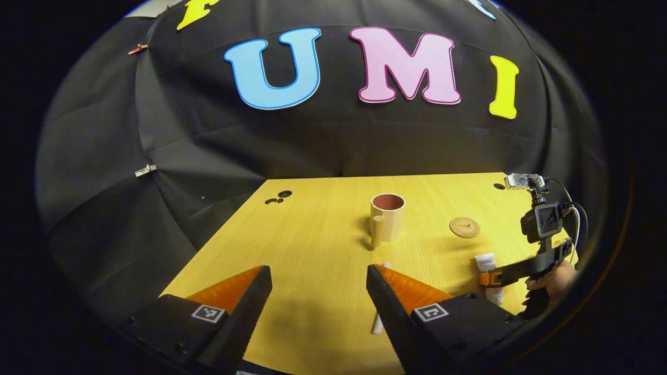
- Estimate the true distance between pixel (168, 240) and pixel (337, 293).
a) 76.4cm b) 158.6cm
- a) 76.4cm
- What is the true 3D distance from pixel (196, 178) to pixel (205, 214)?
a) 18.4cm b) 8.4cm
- a) 18.4cm
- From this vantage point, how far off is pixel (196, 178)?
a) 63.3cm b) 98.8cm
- a) 63.3cm
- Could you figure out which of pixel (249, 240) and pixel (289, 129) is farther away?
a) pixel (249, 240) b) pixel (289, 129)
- b) pixel (289, 129)
